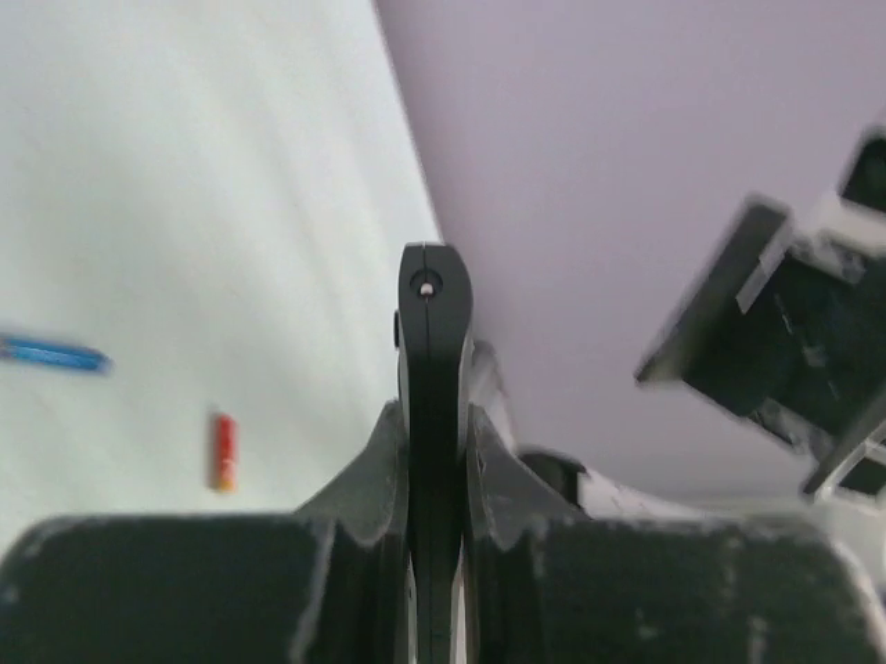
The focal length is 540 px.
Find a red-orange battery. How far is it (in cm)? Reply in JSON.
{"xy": [226, 428], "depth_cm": 31.8}
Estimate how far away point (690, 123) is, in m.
0.61
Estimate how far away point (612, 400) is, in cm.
79.3
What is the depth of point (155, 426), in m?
0.28
